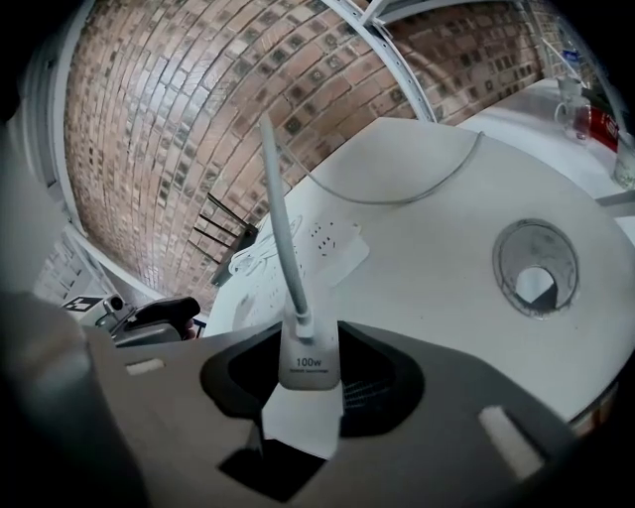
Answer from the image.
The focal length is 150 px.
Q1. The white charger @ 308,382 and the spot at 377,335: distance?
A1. 1.9 in

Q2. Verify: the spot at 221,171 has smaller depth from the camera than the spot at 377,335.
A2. No

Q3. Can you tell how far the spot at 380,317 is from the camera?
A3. 3.8 in

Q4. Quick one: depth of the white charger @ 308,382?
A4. 2.7 in

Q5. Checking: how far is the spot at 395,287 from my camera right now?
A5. 4.0 in

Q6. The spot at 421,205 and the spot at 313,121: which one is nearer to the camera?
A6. The spot at 421,205

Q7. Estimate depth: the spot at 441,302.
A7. 2.9 in

